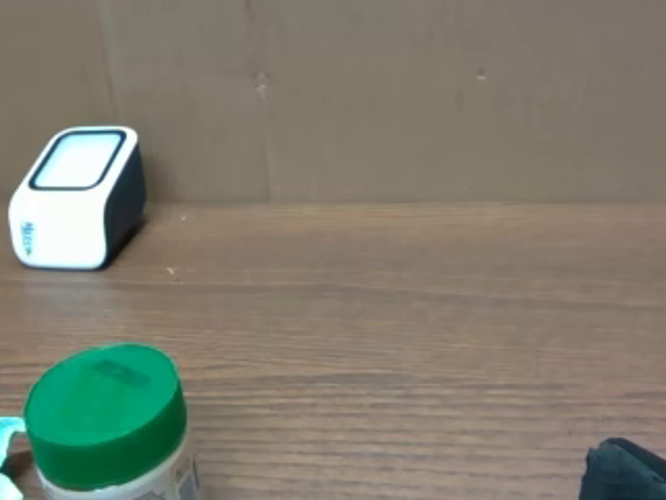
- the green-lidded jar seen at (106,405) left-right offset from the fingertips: 7 cm left
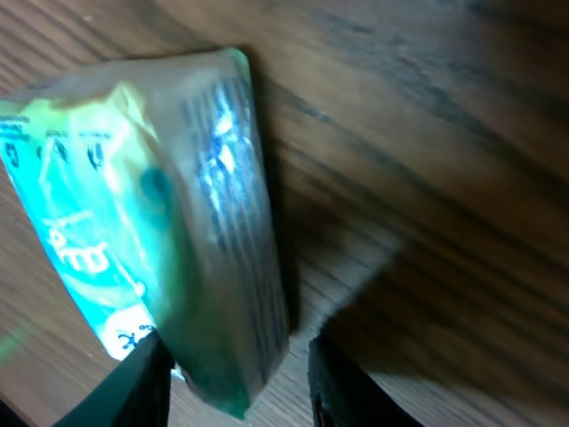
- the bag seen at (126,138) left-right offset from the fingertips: 2 cm left
